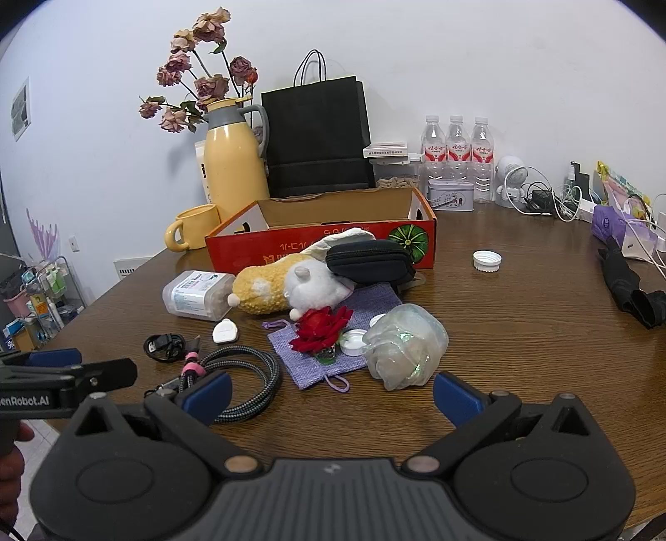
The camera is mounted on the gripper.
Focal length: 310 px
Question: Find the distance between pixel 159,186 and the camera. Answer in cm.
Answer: 94.5

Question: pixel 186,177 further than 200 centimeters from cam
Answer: No

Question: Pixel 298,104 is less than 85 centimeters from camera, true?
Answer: Yes

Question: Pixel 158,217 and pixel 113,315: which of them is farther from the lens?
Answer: pixel 158,217

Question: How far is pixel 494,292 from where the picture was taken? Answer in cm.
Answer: 33.8

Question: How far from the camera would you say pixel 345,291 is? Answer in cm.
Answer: 28.6

